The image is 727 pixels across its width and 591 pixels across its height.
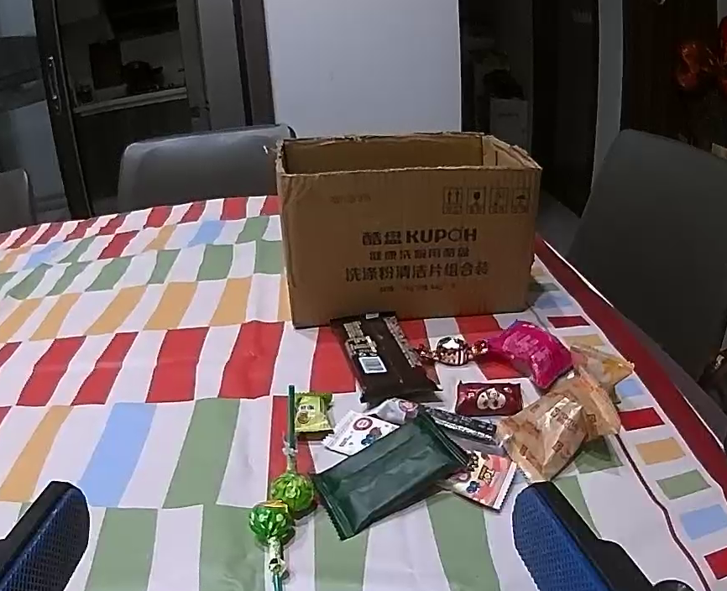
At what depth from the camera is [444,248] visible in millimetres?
457

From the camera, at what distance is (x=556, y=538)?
0.087 metres

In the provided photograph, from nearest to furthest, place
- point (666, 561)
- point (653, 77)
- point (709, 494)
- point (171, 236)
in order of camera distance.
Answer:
point (666, 561) → point (709, 494) → point (171, 236) → point (653, 77)

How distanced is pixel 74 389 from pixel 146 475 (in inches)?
5.58

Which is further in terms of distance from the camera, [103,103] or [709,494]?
[103,103]

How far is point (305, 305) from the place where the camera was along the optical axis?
18.52 inches

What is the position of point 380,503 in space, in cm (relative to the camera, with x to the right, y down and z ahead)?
(1.2, 12.2, 28.7)

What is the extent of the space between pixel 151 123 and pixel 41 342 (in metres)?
3.280

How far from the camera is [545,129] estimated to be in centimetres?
341.6

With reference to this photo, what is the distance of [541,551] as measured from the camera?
3.68 inches

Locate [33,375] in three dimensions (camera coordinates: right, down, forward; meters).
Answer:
(-0.311, 0.072, 0.414)

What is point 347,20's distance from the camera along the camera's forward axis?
141.4cm

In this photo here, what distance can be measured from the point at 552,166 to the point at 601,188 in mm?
2679

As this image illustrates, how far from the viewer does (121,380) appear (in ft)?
1.347

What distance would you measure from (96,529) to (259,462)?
120 mm

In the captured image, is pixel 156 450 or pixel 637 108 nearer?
pixel 156 450

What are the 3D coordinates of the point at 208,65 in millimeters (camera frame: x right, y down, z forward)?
(-516, -817, 1622)

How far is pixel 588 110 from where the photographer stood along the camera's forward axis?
2.759m

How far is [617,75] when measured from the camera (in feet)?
7.552

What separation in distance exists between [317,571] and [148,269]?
48.0 centimetres

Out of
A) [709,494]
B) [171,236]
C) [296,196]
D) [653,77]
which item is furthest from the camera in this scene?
[653,77]

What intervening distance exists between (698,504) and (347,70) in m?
1.495

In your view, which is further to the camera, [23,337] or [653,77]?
[653,77]
